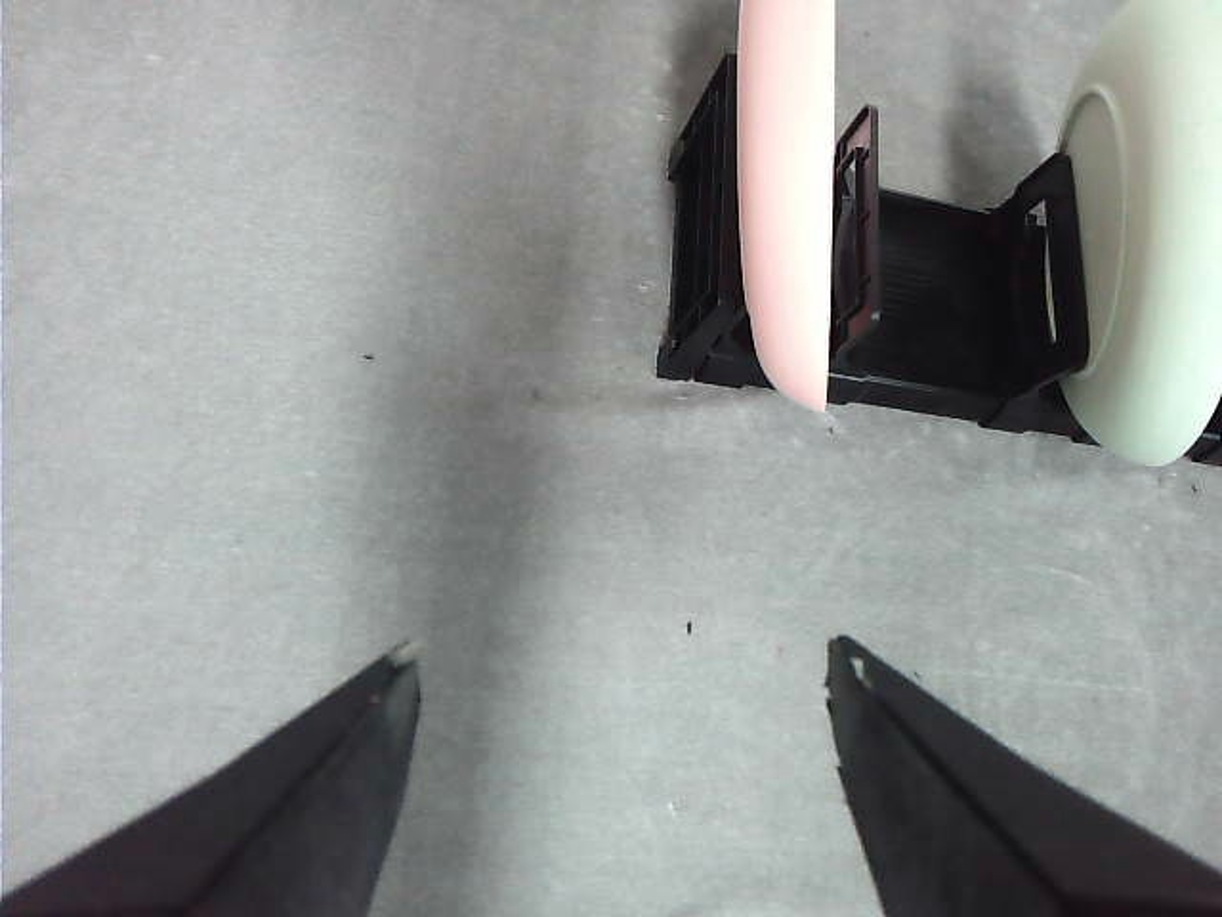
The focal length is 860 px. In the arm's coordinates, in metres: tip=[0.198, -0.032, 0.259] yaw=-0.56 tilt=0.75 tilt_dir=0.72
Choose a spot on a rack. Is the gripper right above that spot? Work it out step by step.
Rack: at (936, 289)
Where the gripper would land: (476, 740)
Gap right in the picture ≈ 0.221 m
Gap up in the picture ≈ 0.222 m
Picture right, in the arm's axes = (cos(yaw), sin(yaw)) = (cos(-0.56), sin(-0.56)) = (0.847, -0.531)
Picture up, in the arm's axes = (-sin(yaw), cos(yaw)) = (0.531, 0.847)
Move = gap right × picture right + gap up × picture up = 0.221 × (0.847, -0.531) + 0.222 × (0.531, 0.847) = (0.305, 0.071) m
Goal = tip + move = (0.198, -0.032) + (0.305, 0.071) = (0.503, 0.039) m
Distance to move = √(0.305² + 0.071²) = 0.313 m
Lined up (within 0.02 m)? 0.313 ≥ 0.02, so no
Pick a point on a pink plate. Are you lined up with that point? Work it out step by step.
Pink plate: at (787, 190)
Where the gripper would land: (476, 740)
Gap right in the picture ≈ 0.068 m
Gap up in the picture ≈ 0.149 m
Picture right, in the arm's axes = (cos(yaw), sin(yaw)) = (cos(-0.56), sin(-0.56)) = (0.847, -0.531)
Picture up, in the arm's axes = (-sin(yaw), cos(yaw)) = (0.531, 0.847)
Move = gap right × picture right + gap up × picture up = 0.068 × (0.847, -0.531) + 0.149 × (0.531, 0.847) = (0.137, 0.090) m
Goal = tip + move = (0.198, -0.032) + (0.137, 0.090) = (0.335, 0.058) m
Distance to move = √(0.137² + 0.090²) = 0.164 m
Lined up (within 0.02 m)? 0.164 ≥ 0.02, so no
